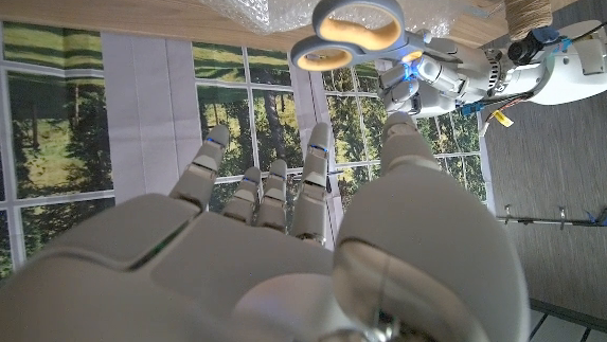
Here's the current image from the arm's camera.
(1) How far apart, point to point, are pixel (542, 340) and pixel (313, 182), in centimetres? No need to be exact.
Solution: Approximately 220 cm.
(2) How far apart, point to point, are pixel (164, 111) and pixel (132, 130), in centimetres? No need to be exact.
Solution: Approximately 6 cm.
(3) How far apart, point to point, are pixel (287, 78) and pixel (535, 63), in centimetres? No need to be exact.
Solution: Approximately 47 cm.
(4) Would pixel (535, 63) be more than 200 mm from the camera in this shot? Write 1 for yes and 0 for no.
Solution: 1
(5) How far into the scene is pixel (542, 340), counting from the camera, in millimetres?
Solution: That's 1441 mm.
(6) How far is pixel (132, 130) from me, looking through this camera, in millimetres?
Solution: I'd estimate 442 mm.
